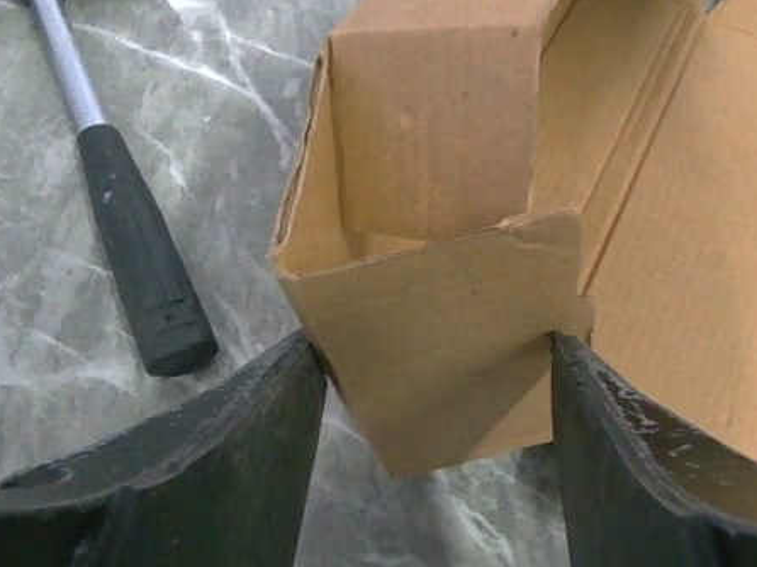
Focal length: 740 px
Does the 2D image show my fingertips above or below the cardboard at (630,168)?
The fingertips appear below the cardboard at (630,168) in the 2D image.
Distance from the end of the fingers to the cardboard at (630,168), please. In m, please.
0.128 metres, roughly.
